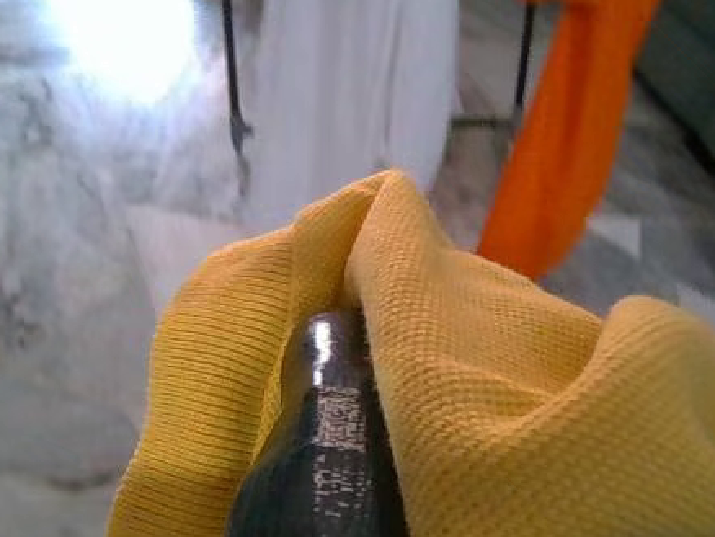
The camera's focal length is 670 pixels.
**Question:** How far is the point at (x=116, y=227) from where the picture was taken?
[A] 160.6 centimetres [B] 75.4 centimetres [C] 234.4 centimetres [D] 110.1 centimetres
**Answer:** [D] 110.1 centimetres

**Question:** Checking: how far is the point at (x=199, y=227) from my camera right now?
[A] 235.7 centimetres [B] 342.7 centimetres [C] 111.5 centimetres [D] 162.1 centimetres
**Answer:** [C] 111.5 centimetres

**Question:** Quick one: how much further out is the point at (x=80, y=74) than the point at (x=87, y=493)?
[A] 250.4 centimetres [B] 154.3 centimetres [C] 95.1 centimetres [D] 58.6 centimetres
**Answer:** [D] 58.6 centimetres

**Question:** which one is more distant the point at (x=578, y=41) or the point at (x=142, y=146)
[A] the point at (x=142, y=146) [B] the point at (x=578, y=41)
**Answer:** [A] the point at (x=142, y=146)

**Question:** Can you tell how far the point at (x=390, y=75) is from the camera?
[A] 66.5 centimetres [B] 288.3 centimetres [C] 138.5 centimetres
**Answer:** [A] 66.5 centimetres

